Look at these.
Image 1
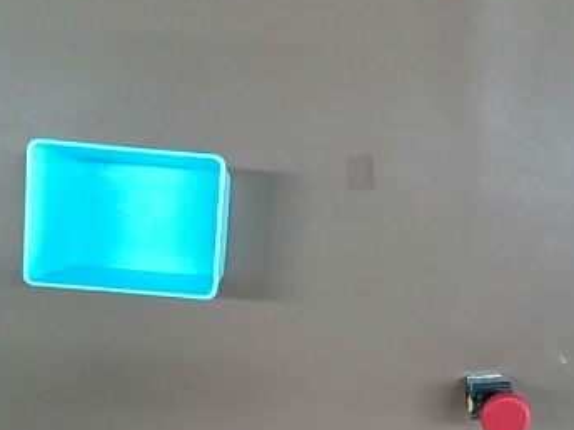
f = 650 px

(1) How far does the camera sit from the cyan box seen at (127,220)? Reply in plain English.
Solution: Estimated at 56.9 cm.
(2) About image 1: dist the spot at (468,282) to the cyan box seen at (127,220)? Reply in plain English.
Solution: About 29.7 cm, straight-line.
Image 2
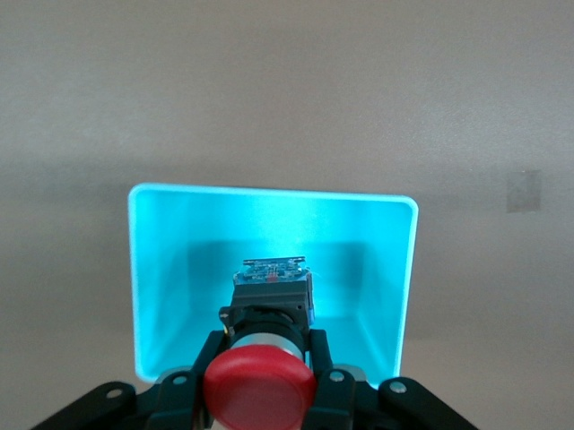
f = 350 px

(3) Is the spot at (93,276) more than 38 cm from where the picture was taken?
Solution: No.
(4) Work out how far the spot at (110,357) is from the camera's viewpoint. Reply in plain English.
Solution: It's about 26.1 cm away.
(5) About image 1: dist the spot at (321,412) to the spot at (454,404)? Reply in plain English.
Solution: Somewhere around 11.9 cm.
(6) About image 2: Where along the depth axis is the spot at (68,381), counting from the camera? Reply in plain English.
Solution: It's about 26.5 cm away.
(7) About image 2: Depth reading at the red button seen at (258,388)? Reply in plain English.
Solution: Depth: 11.0 cm.
